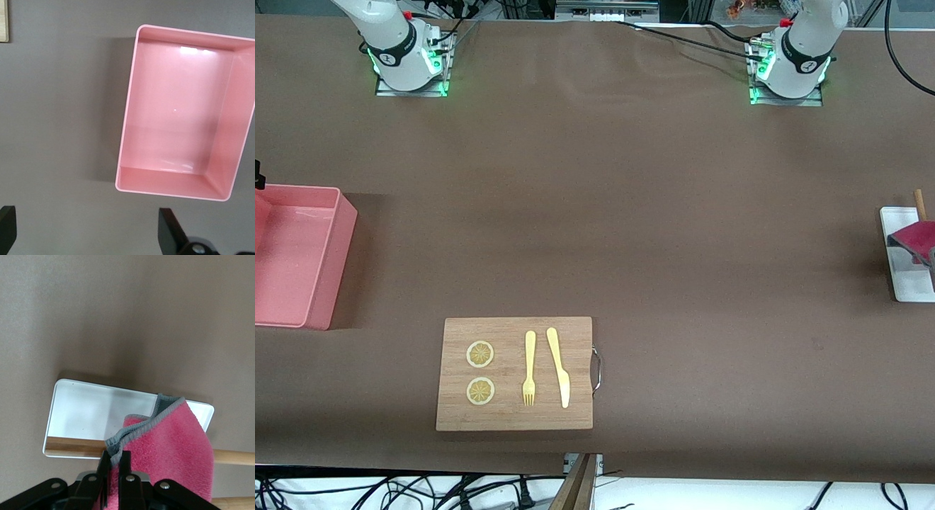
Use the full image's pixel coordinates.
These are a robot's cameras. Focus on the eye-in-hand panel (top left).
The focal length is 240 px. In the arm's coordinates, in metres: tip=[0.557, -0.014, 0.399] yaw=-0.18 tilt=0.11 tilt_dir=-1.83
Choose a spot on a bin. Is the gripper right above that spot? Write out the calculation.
Bin: pixel (247, 116)
Spot straight below the gripper: (100, 111)
Gap right in the image: about 0.287 m
Gap up in the image: about 0.003 m
Image right, in the arm's axes = (cos(yaw), sin(yaw)) = (cos(-0.18), sin(-0.18)) = (0.984, -0.179)
Image up, in the arm's axes = (-sin(yaw), cos(yaw)) = (0.179, 0.984)
Move = gap right * image right + gap up * image up = 0.287 * (0.984, -0.179) + 0.003 * (0.179, 0.984) = (0.283, -0.048) m
Target = tip + move = (0.557, -0.014) + (0.283, -0.048) = (0.840, -0.062) m
Length of the move = sqrt(0.283^2 + (-0.048)^2) = 0.287 m
Lined up (within 0.02 m)? 0.287 >= 0.02, so no
